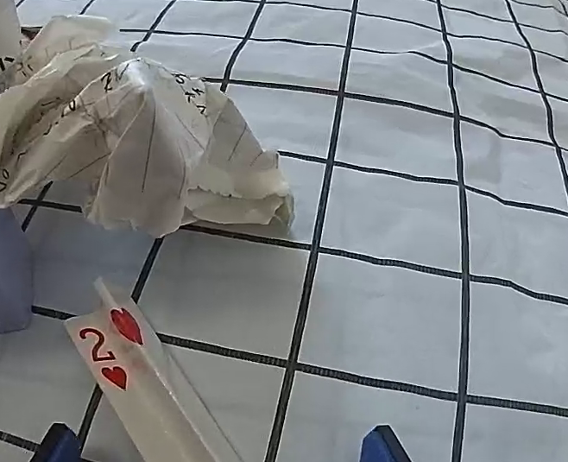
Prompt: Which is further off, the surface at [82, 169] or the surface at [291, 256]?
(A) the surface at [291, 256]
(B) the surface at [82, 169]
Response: A

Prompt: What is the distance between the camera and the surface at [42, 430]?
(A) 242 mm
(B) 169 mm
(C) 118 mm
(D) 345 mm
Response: C

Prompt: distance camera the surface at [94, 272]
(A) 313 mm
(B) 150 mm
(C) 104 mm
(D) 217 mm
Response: B

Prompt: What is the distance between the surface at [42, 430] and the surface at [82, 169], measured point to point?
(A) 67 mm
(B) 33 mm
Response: A

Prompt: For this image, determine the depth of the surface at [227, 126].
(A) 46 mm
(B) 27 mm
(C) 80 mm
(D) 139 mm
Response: D

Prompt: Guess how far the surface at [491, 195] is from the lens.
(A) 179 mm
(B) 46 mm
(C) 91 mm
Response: A

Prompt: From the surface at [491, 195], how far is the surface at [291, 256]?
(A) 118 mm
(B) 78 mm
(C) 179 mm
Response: B

